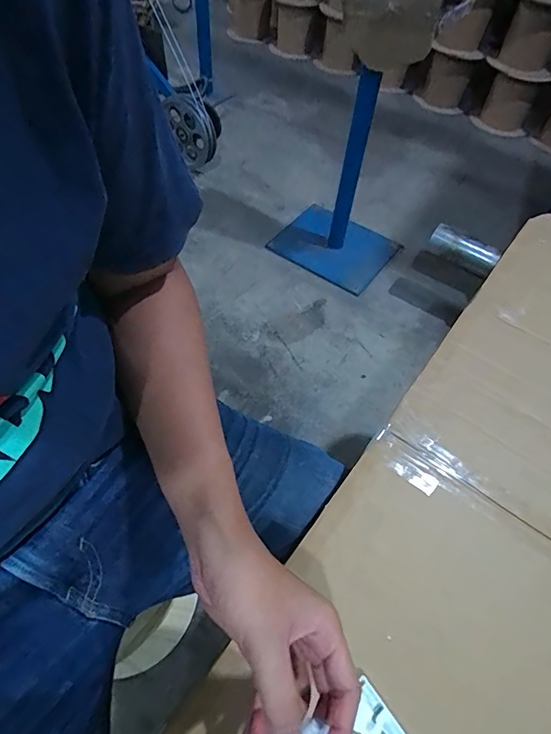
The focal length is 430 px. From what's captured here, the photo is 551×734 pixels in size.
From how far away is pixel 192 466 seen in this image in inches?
13.07

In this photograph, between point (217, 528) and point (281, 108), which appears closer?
point (217, 528)

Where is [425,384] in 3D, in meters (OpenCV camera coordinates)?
(0.195, 0.023, 0.563)

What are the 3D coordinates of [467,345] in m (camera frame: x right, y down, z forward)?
(0.266, -0.030, 0.601)

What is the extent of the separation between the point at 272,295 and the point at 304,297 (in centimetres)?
12.3

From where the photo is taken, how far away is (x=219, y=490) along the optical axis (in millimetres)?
322

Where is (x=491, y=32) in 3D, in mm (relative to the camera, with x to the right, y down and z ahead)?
(1074, -1666, 2159)

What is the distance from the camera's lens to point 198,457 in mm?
336

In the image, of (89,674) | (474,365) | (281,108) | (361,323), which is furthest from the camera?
(281,108)

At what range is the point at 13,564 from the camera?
0.320 metres

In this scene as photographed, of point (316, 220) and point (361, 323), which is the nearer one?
point (361, 323)

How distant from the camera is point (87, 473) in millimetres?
366

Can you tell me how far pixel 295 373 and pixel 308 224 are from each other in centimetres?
71.5

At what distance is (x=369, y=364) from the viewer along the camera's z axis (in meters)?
1.468

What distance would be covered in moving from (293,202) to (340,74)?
958 millimetres

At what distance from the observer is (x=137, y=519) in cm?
39.1

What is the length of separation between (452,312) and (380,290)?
28.6cm

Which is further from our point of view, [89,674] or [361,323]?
[361,323]

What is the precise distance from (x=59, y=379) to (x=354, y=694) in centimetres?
29.3

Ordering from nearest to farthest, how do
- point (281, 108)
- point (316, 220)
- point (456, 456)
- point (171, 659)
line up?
point (456, 456), point (171, 659), point (316, 220), point (281, 108)

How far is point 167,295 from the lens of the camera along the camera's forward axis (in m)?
0.390

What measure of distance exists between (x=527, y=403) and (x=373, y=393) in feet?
2.720

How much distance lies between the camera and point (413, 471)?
497 millimetres
